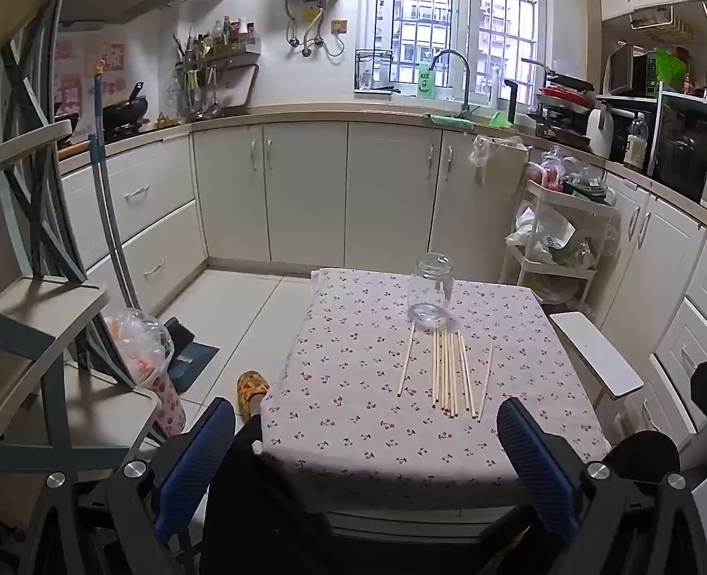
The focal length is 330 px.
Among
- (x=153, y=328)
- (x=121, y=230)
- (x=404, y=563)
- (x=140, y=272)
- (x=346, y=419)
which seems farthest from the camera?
(x=140, y=272)

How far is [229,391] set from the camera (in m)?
0.975

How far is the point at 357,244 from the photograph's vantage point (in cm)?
146.9

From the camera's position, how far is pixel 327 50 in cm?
146.2

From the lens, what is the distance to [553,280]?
119.4cm

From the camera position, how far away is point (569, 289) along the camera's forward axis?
1174mm

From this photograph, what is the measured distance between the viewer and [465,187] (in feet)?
4.028

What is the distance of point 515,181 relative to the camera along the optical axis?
1.075m

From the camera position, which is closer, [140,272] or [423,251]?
[140,272]

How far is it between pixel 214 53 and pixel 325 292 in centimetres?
167.2

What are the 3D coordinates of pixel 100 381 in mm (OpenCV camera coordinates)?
(-357, 124, 342)

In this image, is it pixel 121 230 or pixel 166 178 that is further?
pixel 166 178

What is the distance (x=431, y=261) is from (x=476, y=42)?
5.443ft

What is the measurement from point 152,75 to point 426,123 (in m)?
1.675

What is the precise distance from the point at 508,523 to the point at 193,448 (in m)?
0.712

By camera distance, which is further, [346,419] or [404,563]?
[404,563]

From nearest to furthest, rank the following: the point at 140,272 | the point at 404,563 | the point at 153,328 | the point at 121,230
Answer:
the point at 404,563, the point at 153,328, the point at 121,230, the point at 140,272

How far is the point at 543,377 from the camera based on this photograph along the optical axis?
48.5 centimetres

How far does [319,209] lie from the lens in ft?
4.618

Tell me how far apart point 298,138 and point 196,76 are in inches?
36.46

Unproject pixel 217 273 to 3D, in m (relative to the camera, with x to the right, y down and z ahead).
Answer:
(-0.716, -0.080, 1.617)

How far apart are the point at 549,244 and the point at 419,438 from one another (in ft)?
3.131

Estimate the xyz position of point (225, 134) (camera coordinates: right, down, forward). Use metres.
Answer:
(-0.574, -0.690, 1.273)
